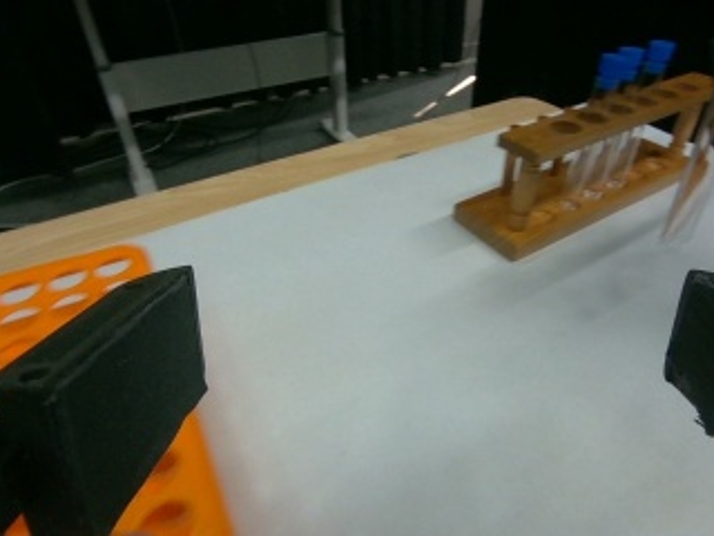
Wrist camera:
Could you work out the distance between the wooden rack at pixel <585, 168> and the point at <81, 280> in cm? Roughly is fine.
34 cm
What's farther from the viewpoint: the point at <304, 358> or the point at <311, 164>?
The point at <311, 164>
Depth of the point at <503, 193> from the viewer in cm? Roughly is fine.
38 cm
